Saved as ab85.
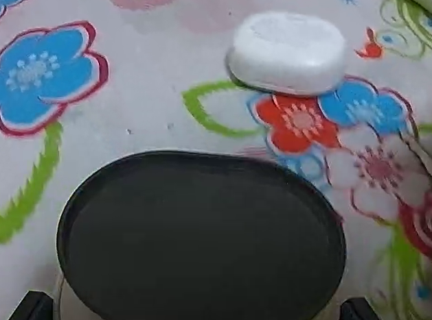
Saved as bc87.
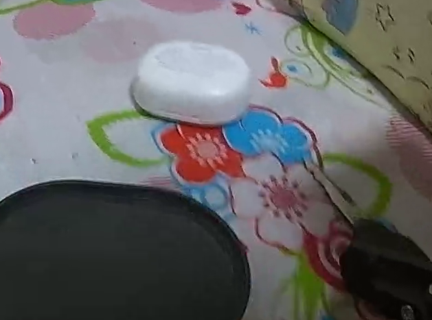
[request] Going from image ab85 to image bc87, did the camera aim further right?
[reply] Yes.
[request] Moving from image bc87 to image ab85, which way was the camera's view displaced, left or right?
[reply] Left.
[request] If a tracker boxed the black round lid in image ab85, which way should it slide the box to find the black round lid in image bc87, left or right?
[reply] Left.
